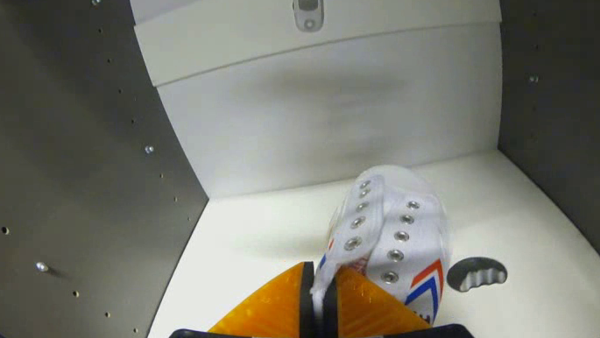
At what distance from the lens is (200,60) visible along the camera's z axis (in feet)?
0.702

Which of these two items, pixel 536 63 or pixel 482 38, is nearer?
pixel 536 63

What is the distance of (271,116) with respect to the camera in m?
0.244

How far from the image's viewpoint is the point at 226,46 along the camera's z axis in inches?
8.14

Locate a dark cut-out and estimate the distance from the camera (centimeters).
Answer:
(476, 273), 15.3 centimeters

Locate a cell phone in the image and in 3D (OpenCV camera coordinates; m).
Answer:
(308, 7), at (0.005, -0.140, 0.186)

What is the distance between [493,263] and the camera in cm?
15.4

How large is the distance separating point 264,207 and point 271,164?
0.050 m

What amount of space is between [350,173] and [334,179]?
1.8 centimetres

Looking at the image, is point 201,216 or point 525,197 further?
point 201,216

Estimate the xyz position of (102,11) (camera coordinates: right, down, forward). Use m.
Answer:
(-0.169, -0.141, 0.160)

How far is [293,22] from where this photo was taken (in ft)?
0.636

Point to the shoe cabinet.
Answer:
(42, 164)

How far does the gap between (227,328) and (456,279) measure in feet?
0.478

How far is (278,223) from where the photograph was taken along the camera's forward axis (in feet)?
0.832

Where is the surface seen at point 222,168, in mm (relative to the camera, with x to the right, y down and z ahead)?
(-78, 1, 282)

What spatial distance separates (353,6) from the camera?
184mm

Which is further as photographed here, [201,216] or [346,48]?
[201,216]

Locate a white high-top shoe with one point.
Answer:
(397, 229)

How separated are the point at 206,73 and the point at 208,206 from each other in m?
0.162

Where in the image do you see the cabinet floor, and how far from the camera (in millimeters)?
[243,251], 231 millimeters

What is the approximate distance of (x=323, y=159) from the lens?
0.270 m
